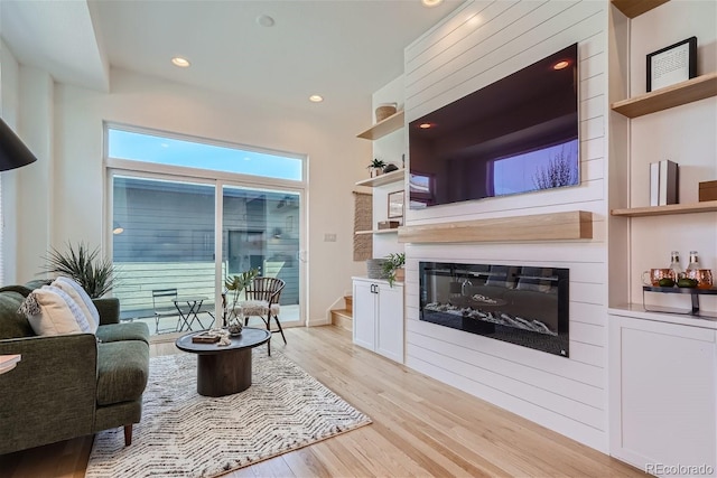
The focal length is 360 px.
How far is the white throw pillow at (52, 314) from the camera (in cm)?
207.8
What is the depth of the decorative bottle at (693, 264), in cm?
184.3
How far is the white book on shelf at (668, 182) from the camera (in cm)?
190.3
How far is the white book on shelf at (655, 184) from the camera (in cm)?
194.2
